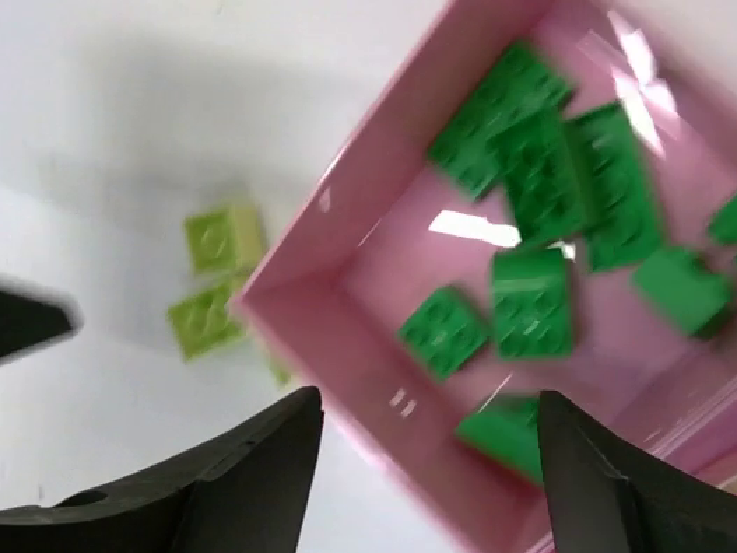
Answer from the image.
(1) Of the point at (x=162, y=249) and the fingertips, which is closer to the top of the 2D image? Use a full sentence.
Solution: The point at (x=162, y=249) is closer to the top edge than the fingertips.
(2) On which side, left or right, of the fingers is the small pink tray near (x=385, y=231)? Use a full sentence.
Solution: From the hand's current position, the small pink tray near (x=385, y=231) is to the left.
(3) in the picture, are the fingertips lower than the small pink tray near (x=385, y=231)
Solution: Yes.
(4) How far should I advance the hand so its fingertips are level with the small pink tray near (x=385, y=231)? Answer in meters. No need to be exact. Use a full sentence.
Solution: Counting only the direction the gripper points, the small pink tray near (x=385, y=231) is ahead of the jaw tips by 0.13 m.
